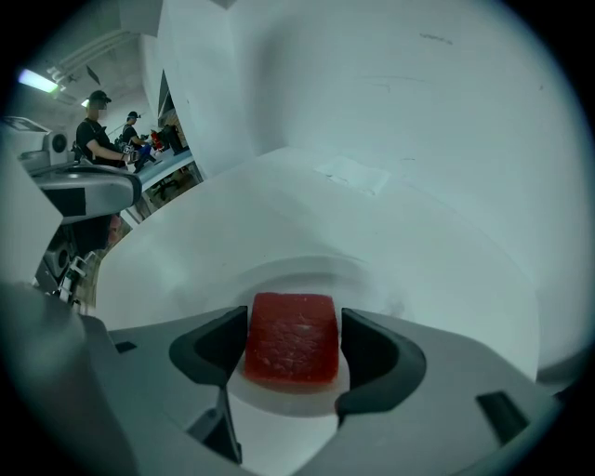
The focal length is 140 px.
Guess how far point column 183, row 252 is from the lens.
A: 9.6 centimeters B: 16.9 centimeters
B
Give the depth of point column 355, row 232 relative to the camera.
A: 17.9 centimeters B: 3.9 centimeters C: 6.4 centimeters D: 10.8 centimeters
A
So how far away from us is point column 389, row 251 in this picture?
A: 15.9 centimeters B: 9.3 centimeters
A
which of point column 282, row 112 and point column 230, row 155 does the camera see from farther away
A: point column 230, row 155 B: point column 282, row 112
A
